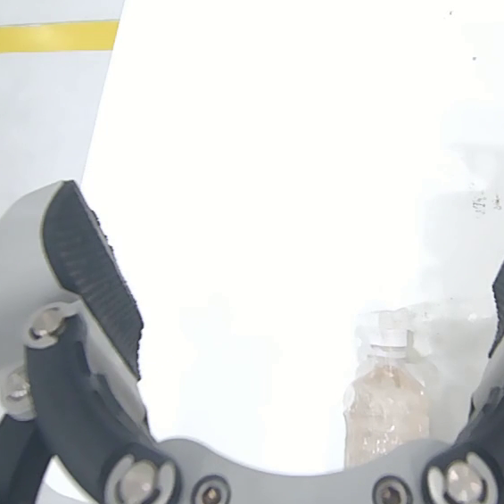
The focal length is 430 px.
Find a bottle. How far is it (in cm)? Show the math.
Location: (387, 407)
Edges: (347, 397), (426, 397)
Apparent span = 426 - 347 = 79 px
Physical span ≈ 6.1 cm
Depth = focal length × physical span / apparent span = 430 × 6.1 / 79 = 33.2 cm
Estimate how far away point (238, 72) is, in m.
0.449
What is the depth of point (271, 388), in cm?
37.1
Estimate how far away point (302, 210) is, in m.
0.401
